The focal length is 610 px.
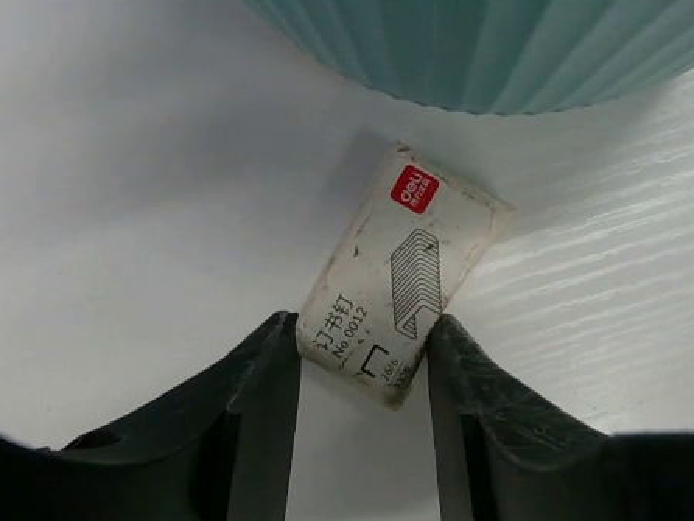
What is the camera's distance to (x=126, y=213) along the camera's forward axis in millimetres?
159

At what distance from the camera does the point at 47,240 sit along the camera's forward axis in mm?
162

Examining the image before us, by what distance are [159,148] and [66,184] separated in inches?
1.04

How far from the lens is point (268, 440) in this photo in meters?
0.108

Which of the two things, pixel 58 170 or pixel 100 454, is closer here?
pixel 100 454

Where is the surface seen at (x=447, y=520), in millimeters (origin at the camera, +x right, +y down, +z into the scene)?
(18, 47, 110)

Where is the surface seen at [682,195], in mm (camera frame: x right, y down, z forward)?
(81, -16, 140)

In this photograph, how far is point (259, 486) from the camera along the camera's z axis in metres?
0.101

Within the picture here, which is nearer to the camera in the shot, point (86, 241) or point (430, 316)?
point (430, 316)

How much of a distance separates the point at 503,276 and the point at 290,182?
0.057m

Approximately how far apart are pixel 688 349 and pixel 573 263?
0.035 m

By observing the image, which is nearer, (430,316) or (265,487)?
(265,487)

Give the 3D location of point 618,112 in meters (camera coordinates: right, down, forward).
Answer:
(0.065, -0.036, 0.142)

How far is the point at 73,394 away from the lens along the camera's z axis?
162 millimetres

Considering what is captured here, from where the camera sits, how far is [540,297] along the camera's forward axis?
146mm

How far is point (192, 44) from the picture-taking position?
155mm

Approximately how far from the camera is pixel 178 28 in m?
0.155

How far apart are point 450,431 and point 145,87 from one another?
114 millimetres

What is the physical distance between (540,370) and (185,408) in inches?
3.58

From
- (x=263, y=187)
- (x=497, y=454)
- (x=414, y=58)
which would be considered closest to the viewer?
(x=497, y=454)

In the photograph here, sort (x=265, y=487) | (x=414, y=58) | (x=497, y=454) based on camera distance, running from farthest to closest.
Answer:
1. (x=265, y=487)
2. (x=414, y=58)
3. (x=497, y=454)

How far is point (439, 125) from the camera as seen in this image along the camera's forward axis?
147 mm

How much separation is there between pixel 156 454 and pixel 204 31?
0.390 feet
